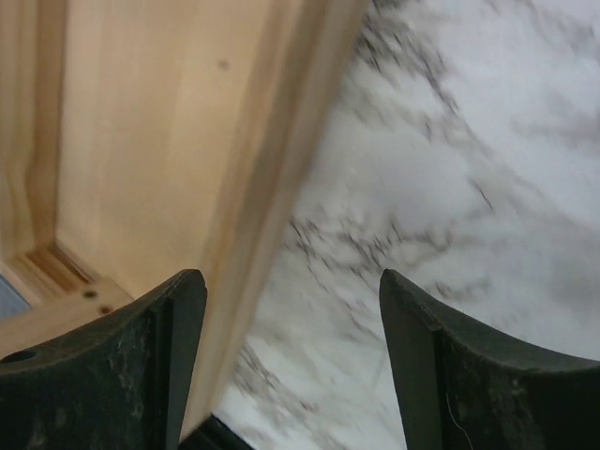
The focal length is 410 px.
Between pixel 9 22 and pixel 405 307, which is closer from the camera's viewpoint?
pixel 405 307

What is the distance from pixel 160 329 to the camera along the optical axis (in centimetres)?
10.6

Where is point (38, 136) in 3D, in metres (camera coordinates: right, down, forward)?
(-0.203, -0.069, 0.317)

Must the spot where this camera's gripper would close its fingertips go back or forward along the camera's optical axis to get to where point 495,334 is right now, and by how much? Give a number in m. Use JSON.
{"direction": "back", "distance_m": 0.063}

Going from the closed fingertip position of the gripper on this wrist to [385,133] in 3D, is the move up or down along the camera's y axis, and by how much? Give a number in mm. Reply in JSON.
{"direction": "up", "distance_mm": 64}

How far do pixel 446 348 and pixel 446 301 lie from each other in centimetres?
13.2

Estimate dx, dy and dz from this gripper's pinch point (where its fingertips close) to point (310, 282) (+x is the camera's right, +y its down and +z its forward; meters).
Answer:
(0.010, 0.015, 0.096)

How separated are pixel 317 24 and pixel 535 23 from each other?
0.085 meters

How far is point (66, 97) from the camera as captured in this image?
318mm

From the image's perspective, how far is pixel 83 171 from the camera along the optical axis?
1.078 feet

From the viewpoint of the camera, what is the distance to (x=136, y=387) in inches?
3.60

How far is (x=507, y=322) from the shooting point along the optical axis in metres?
0.189

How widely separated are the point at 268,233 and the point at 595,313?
15.9 centimetres

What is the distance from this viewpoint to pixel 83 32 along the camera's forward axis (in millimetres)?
288

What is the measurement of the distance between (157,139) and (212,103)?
5.7 cm

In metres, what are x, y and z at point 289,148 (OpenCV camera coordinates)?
(-0.005, -0.037, 0.198)

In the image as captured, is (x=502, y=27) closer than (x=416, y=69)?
Yes

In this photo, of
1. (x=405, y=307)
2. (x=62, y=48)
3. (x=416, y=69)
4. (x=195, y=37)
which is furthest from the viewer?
(x=62, y=48)

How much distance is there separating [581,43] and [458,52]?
0.044 m

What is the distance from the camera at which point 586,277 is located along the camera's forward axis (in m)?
0.168

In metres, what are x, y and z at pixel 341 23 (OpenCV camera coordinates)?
(0.018, -0.089, 0.179)

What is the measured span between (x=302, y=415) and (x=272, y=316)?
7.4 cm

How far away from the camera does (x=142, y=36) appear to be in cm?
25.9

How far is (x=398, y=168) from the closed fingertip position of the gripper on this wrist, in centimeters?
8.6

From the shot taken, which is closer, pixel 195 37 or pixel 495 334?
pixel 495 334

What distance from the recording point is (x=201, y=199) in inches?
10.66

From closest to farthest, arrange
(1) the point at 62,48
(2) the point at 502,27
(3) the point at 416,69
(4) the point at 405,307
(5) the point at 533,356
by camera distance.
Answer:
(5) the point at 533,356 → (4) the point at 405,307 → (2) the point at 502,27 → (3) the point at 416,69 → (1) the point at 62,48
